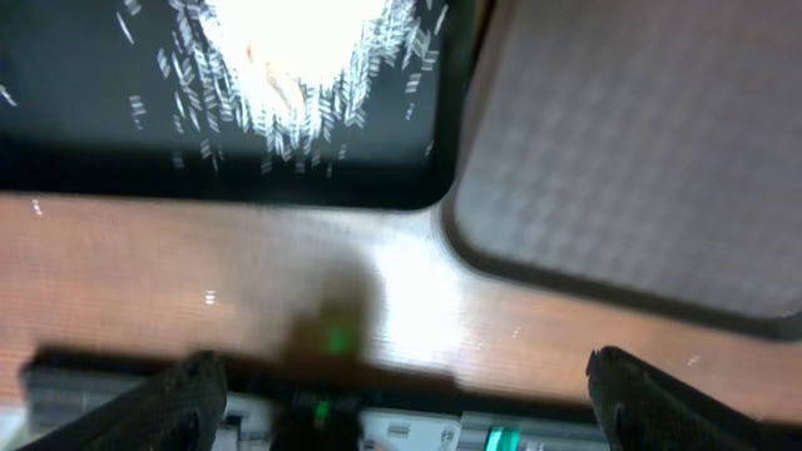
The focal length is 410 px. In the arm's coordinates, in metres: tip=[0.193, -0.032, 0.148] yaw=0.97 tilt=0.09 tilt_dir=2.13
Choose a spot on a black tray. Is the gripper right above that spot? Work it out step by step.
Black tray: at (77, 149)
Spot straight below the gripper: (394, 202)
Error right in the picture: about -0.181 m
Error up in the picture: about 0.020 m
Picture right, in the arm's axes = (cos(yaw), sin(yaw)) = (cos(0.97), sin(0.97)) = (0.565, 0.825)
Picture up, in the arm's axes = (-sin(yaw), cos(yaw)) = (-0.825, 0.565)
Move = error right * picture right + error up * picture up = -0.181 * (0.565, 0.825) + 0.020 * (-0.825, 0.565) = (-0.119, -0.138) m
New position = tip + move = (0.193, -0.032) + (-0.119, -0.138) = (0.074, -0.170) m
Length of the move = sqrt((-0.119)^2 + (-0.138)^2) = 0.182 m
Lined up (within 0.02 m)? 0.182 >= 0.02, so no
